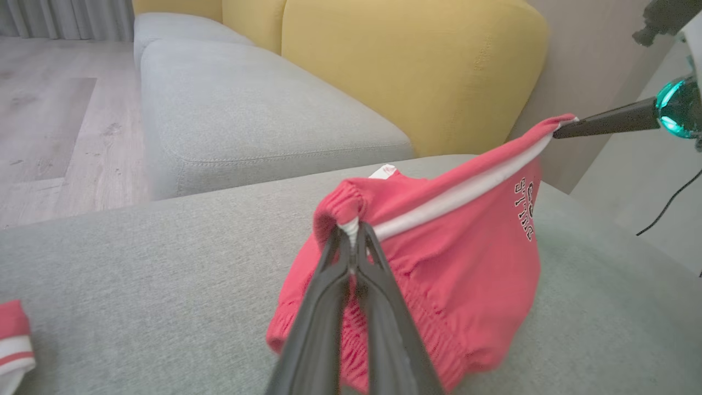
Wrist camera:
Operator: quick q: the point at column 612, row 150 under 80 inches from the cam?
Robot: Yes.
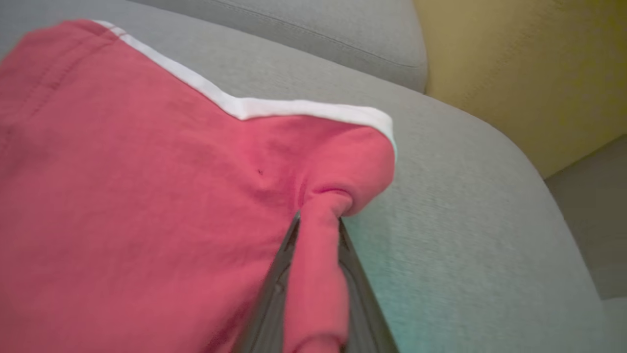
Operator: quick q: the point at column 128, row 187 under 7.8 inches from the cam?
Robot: Yes.
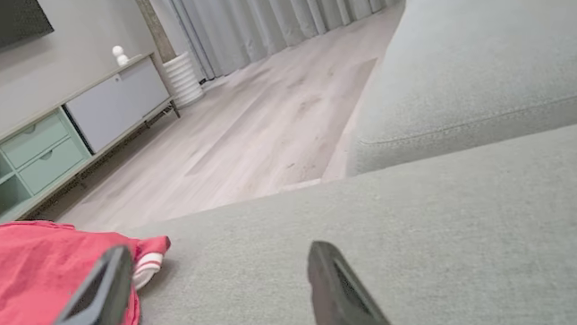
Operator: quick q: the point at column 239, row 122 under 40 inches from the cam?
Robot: No.
